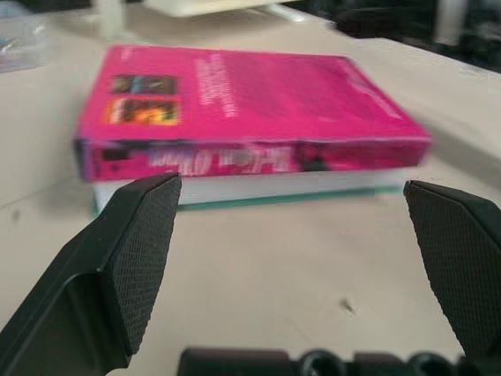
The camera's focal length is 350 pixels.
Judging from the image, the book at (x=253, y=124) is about 22.6 cm long.
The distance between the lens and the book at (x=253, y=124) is 22.1 cm.
